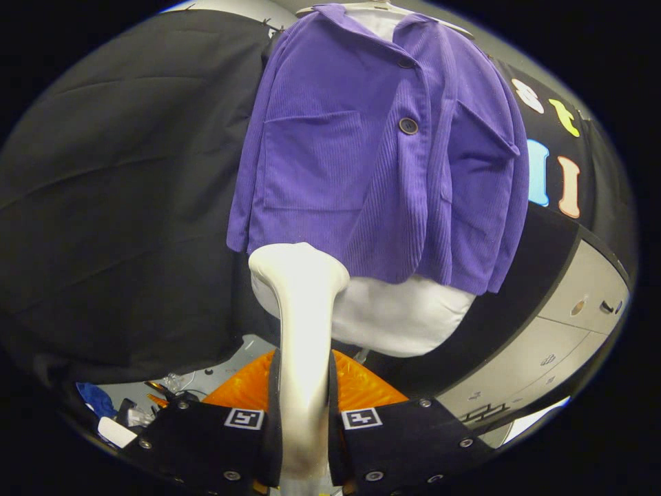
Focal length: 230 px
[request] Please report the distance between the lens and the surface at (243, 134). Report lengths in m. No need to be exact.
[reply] around 0.68m
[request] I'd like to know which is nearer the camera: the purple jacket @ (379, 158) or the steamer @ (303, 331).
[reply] the steamer
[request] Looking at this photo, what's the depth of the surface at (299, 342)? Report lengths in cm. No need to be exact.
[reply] around 12cm
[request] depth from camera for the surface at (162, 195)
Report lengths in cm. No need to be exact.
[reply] around 53cm
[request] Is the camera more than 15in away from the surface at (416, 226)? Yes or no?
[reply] no
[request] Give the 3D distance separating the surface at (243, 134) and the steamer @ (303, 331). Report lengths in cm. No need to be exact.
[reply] around 83cm
